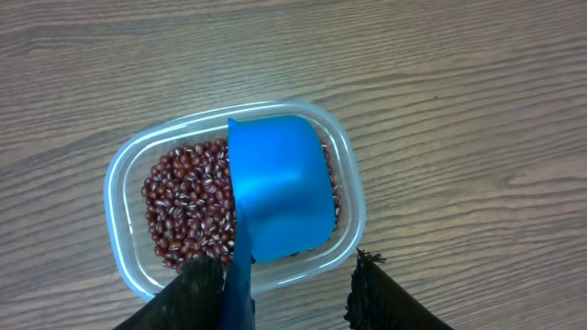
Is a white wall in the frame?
no
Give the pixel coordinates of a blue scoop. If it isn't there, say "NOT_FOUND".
x=280, y=187
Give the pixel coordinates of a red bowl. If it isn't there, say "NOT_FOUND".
NOT_FOUND
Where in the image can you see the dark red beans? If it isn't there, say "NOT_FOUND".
x=188, y=206
